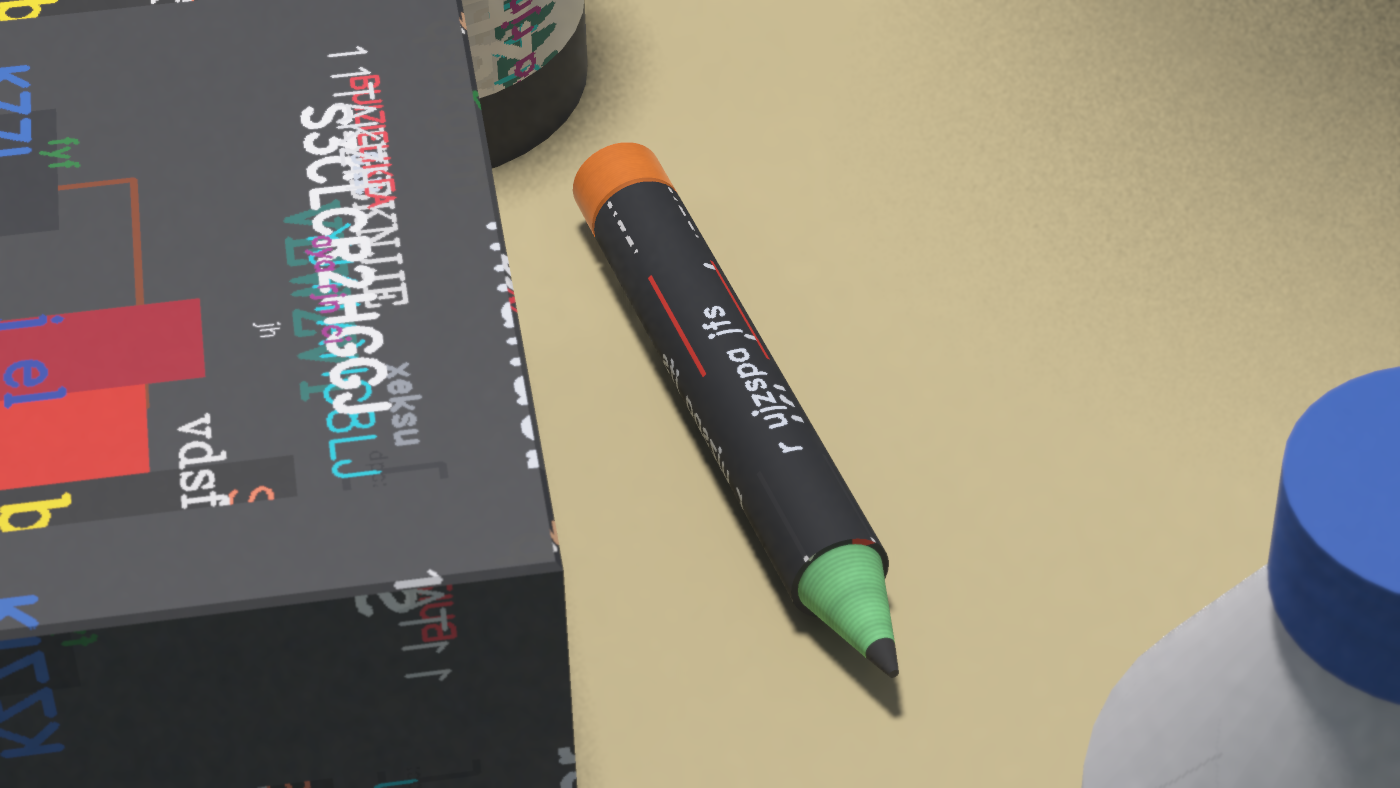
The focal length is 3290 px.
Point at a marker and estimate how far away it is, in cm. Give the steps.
Position in the image: (739, 399)
Endpoints: (704, 436), (790, 389)
Span in pixels = √((790 - 704)² + (436 - 389)²) = 98 px
Real span ≈ 1.4 cm
Depth = focal length · real span / span in pixels = 3290 · 1.4 / 98 = 47.0 cm
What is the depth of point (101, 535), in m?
0.37
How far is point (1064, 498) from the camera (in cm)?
47.9
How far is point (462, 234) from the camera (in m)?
0.40
